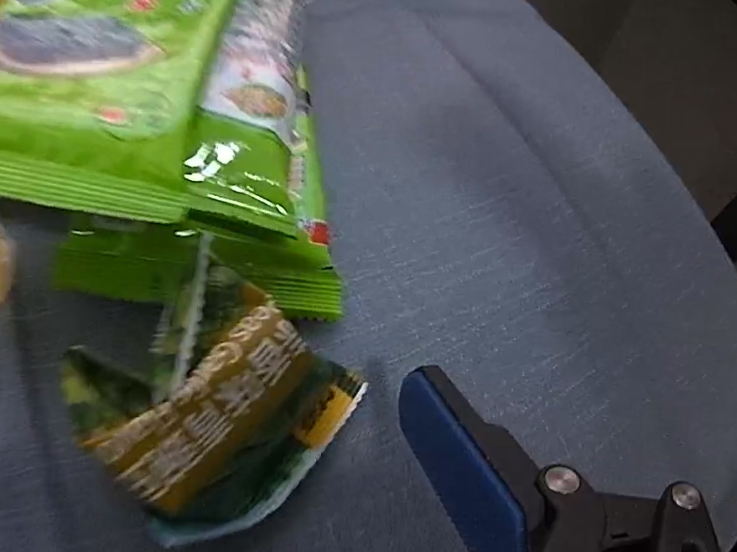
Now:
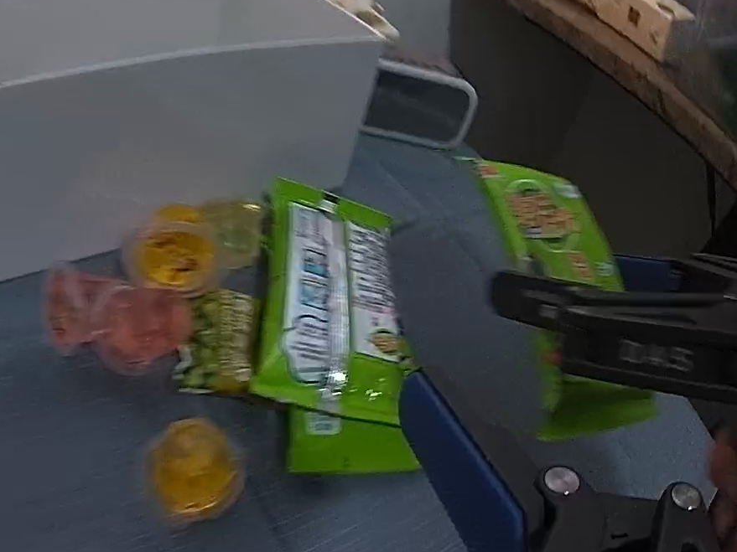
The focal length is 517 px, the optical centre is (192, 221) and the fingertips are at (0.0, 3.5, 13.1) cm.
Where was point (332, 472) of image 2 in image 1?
[135, 301]
